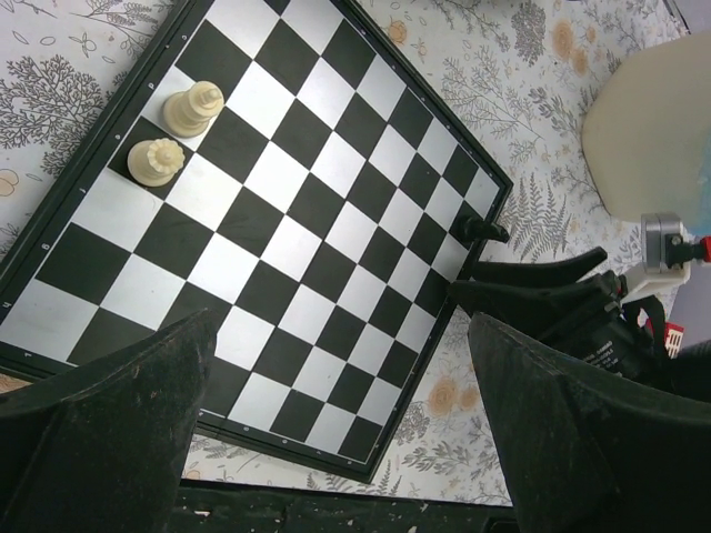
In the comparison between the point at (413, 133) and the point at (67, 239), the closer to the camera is the point at (67, 239).
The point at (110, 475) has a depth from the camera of 85 millimeters.
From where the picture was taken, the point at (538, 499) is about 97 millimeters away.
